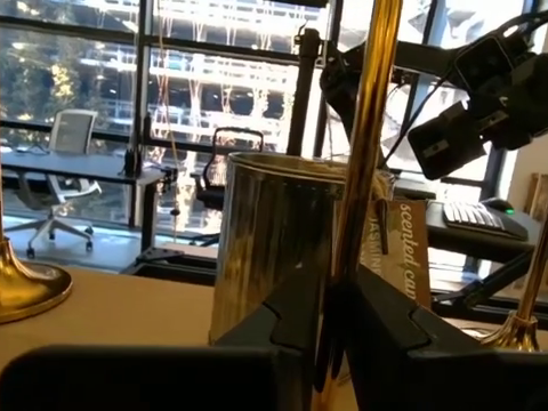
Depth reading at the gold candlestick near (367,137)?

The camera is separated from the gold candlestick near (367,137) by 0.07 m.

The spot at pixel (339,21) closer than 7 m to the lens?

Yes

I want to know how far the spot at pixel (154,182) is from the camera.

The camera is separated from the spot at pixel (154,182) by 1.96 m.

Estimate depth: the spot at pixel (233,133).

In this image, the depth of the spot at pixel (233,133) is roughly 3.31 m.

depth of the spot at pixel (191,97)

In this image, the depth of the spot at pixel (191,97) is roughly 3.28 m.

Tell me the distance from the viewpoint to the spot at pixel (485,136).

The distance from the camera to the spot at pixel (485,136) is 0.36 m.

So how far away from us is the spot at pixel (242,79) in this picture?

From the lens, the spot at pixel (242,79) is about 3.24 m away.

